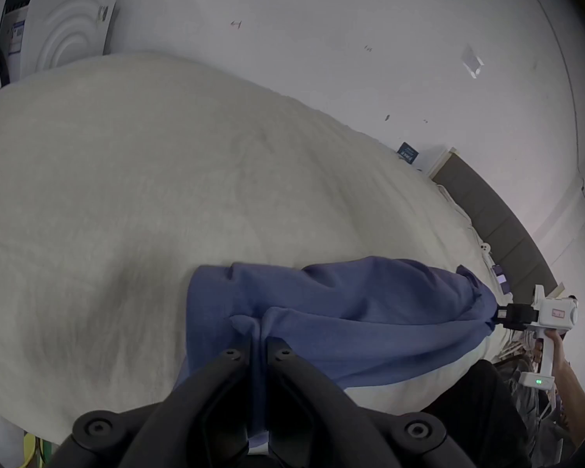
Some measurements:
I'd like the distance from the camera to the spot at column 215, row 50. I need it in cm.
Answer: 78.5 cm
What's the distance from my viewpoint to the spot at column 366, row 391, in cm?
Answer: 15.9 cm
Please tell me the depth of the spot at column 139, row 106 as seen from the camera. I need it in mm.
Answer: 254 mm
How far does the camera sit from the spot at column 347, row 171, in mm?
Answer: 456 mm
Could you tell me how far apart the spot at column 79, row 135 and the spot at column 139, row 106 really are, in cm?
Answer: 12.8 cm
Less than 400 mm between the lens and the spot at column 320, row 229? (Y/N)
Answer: Y
